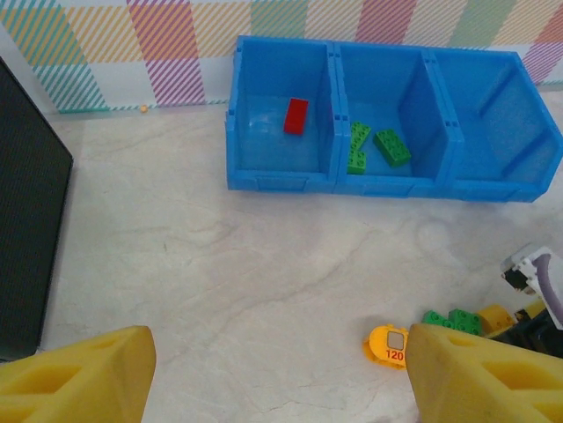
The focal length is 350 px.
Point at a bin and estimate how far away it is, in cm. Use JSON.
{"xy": [387, 181], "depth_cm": 48.8}
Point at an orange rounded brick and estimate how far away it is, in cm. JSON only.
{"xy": [387, 345], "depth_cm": 39.6}
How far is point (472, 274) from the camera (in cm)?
48.0
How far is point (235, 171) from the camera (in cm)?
47.4
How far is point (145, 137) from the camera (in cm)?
57.6
